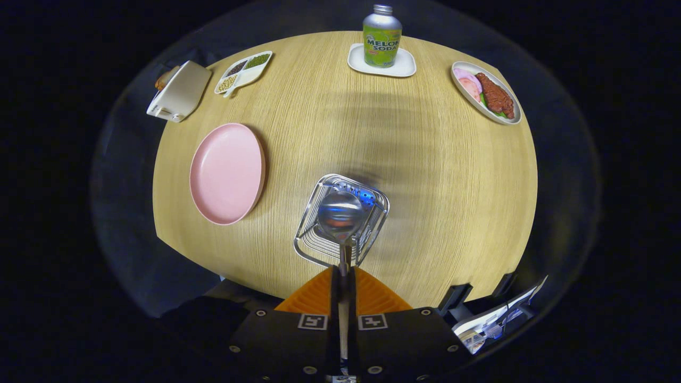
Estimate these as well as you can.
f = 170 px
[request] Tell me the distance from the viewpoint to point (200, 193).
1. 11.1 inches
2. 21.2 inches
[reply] 1. 11.1 inches
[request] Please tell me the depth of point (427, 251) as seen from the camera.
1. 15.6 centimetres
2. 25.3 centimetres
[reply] 2. 25.3 centimetres
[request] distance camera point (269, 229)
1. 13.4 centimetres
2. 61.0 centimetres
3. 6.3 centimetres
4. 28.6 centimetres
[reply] 4. 28.6 centimetres
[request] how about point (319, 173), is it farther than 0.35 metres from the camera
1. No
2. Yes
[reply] 1. No
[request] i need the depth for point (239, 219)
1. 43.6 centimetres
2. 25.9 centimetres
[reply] 2. 25.9 centimetres
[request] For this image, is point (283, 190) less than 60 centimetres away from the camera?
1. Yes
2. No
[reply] 1. Yes
